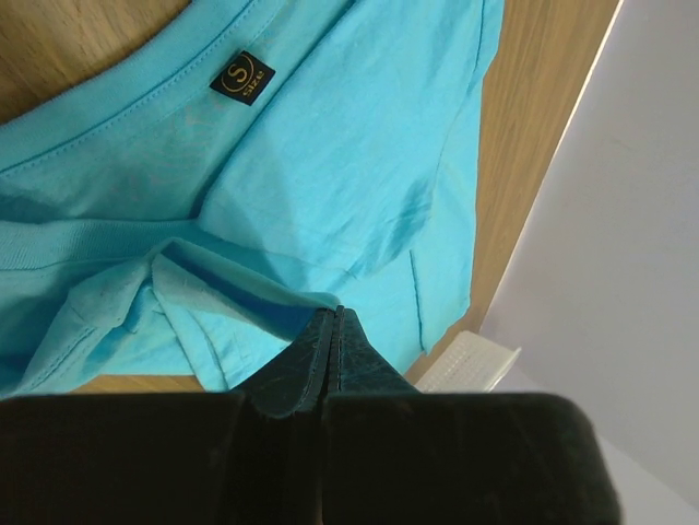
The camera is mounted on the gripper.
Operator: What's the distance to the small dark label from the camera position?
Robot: About 15 cm.
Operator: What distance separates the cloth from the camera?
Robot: About 17 cm.
